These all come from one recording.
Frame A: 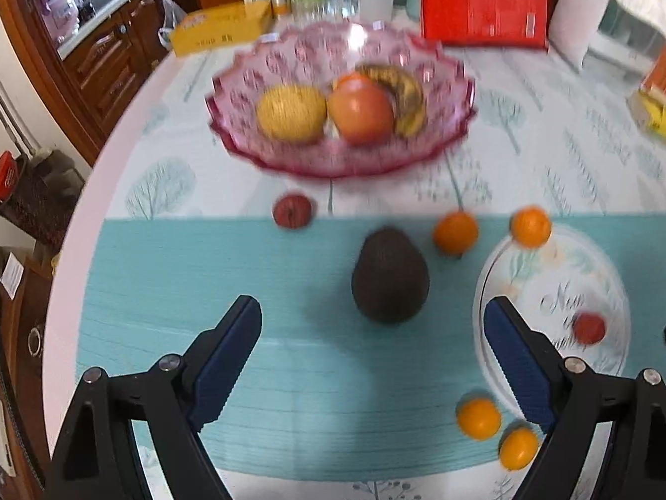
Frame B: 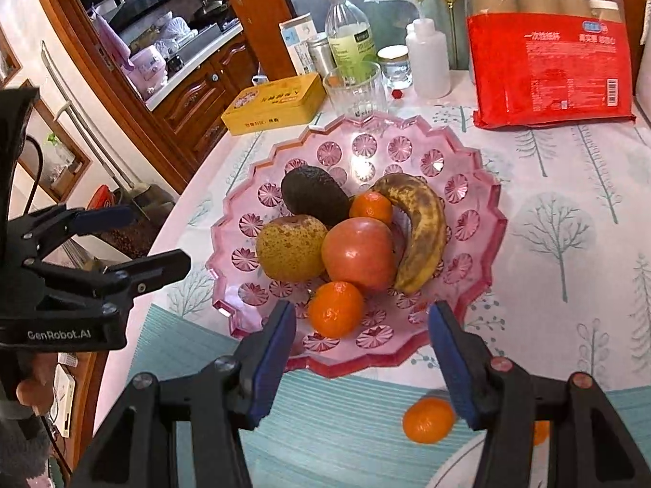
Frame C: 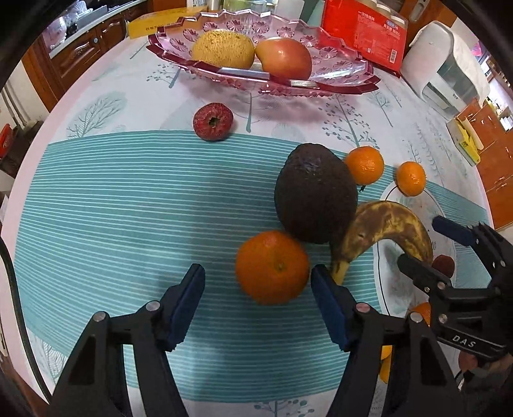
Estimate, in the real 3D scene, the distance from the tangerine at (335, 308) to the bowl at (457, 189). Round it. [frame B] Approx. 0.16 metres
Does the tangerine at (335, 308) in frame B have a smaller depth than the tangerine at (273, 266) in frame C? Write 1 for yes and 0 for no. 0
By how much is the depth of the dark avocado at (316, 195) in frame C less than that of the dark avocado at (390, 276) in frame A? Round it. 0.10 metres
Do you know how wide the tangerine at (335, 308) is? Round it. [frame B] Approx. 0.04 metres
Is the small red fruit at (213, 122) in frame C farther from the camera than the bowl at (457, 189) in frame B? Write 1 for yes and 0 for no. 0
